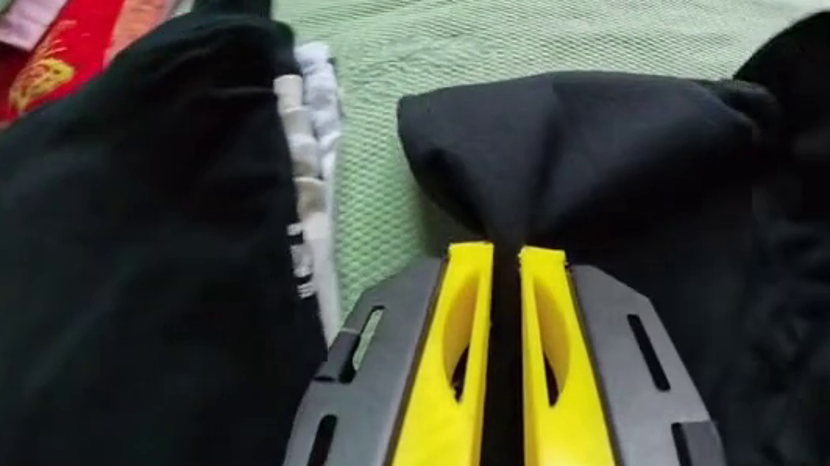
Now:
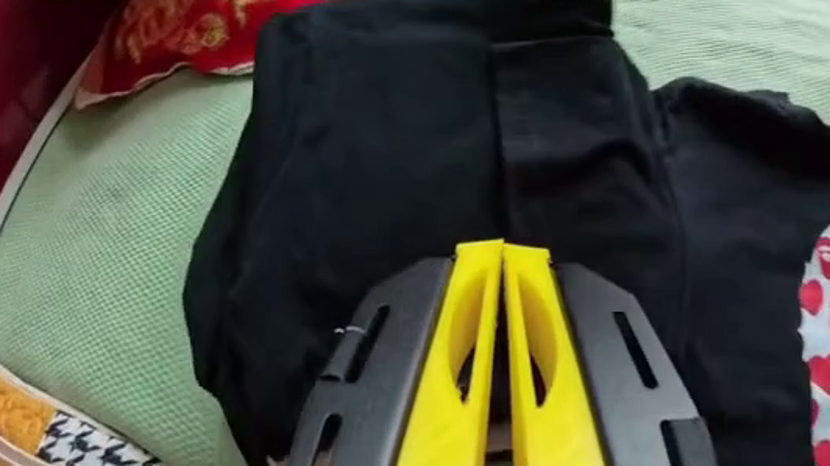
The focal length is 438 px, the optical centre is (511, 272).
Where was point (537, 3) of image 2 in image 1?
[159, 83]
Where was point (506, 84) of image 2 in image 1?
[122, 229]
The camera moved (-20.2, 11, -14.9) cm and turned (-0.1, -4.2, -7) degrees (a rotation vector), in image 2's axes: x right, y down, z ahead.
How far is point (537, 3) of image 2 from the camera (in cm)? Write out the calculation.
Same point in image 1: (159, 83)
Lens distortion: too large to triangulate
Depth by eye ≈ 35.9 cm
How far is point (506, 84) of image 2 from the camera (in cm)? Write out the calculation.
Same point in image 1: (122, 229)
Lens distortion: too large to triangulate
Depth by eye ≈ 36.0 cm
